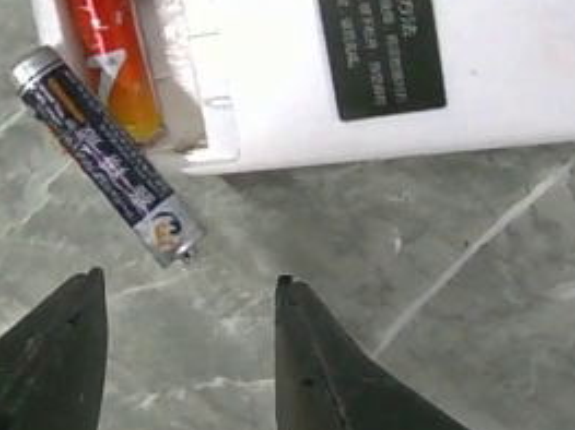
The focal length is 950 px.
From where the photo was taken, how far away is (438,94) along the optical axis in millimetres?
148

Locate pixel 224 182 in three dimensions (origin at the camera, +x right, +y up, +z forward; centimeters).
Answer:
(-1.2, 0.6, 18.0)

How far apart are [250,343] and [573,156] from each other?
2.85 inches

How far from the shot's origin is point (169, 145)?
0.167 metres

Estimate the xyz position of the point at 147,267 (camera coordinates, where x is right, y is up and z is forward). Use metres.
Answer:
(-0.029, -0.010, 0.191)

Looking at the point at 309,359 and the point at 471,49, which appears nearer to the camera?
the point at 309,359

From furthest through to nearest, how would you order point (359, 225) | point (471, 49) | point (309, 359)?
point (359, 225)
point (471, 49)
point (309, 359)

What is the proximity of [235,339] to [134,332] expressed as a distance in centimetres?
2.2

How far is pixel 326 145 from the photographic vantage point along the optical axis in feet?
0.507

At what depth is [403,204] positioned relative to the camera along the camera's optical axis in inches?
6.90

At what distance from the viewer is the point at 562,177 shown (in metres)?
0.168

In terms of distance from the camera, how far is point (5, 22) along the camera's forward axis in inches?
6.96

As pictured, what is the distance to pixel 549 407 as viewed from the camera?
0.185 m

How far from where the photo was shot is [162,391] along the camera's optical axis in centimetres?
20.2

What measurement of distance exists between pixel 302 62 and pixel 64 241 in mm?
71

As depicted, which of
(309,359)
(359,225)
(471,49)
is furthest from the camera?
(359,225)

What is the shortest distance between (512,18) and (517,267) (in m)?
0.052

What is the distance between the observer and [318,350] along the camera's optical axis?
10.9cm

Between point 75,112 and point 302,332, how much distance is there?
6.1 cm

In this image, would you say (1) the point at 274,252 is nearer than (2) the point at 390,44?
No

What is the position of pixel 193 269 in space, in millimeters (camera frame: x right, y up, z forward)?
(-19, -11, 189)

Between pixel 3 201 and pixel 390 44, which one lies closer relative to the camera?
pixel 390 44

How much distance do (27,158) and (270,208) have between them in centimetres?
5.0
